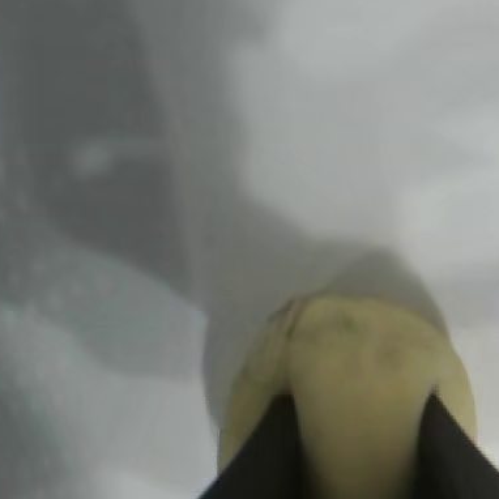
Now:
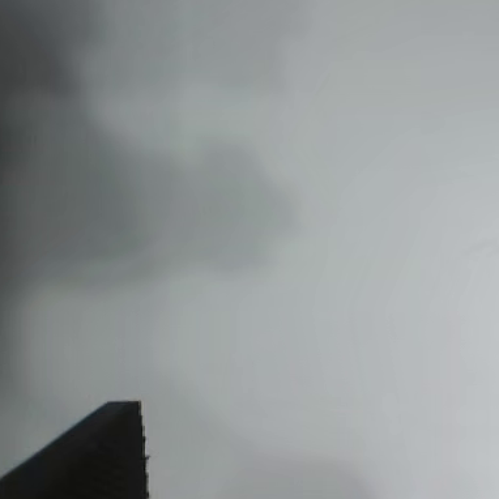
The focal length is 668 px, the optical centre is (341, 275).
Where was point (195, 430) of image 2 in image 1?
out of view
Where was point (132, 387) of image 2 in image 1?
out of view
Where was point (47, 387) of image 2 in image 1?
out of view
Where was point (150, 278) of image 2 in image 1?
out of view
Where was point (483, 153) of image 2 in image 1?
out of view
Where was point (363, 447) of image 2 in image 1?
out of view
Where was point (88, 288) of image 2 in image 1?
out of view
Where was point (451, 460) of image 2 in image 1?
out of view
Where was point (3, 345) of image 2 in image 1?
out of view
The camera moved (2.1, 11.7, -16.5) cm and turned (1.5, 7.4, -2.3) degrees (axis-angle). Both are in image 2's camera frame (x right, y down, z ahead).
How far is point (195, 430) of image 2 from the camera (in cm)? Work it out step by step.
In image 1: out of view, so can't triangulate
Depth by eye ≈ 36.5 cm
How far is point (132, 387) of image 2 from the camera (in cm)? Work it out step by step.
In image 1: out of view, so can't triangulate
Depth by eye ≈ 35.9 cm
